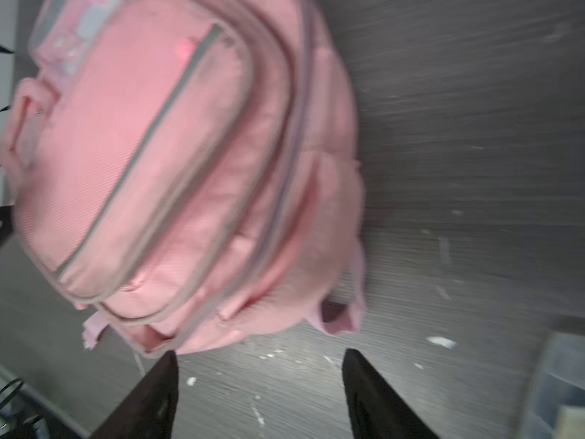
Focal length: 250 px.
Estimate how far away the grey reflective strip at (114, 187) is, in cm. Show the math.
Actual size ≈ 21.6 cm
Opposite edges: (57, 278), (218, 25)
Apparent size = √((218 − 57)² + (278 − 25)²) = 300 px
Distance = focal length × actual size / apparent size = 250 × 21.6 / 300 = 18.0 cm
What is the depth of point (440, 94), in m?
0.172
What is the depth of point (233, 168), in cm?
16.4
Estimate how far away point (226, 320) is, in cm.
17.3
